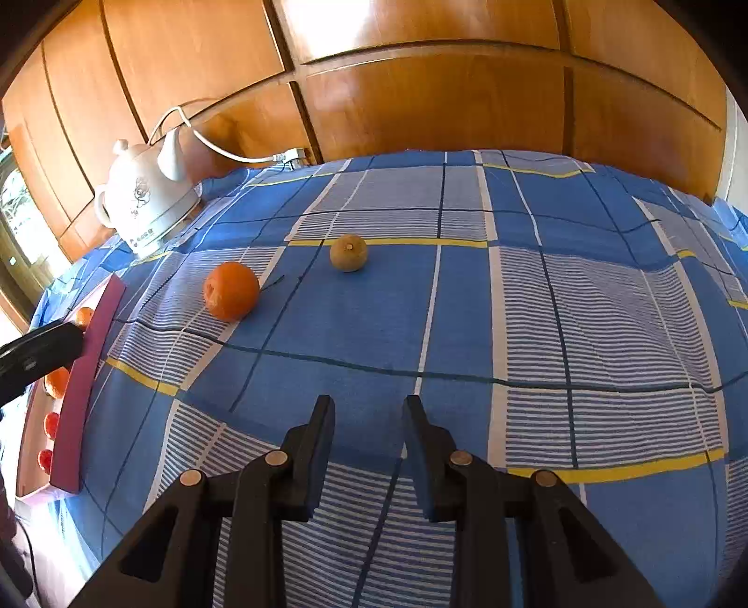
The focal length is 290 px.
Q1. What distance separates the blue plaid cloth near [559, 307] from the orange near [232, 285], in centimetres? A rough figure will do. Number only.
A1. 20

Q2. Where along the depth axis is the orange near [232, 285], counting from the camera, in centimetres? A rough figure will do. Number only.
A2. 17

Q3. How far does the camera sit from the blue plaid cloth, in centimetres? A rough figure will do. Number only.
A3. 14

Q4. 1 cm of clearance, enough for the small round tan fruit near [349, 254]?
A4. no

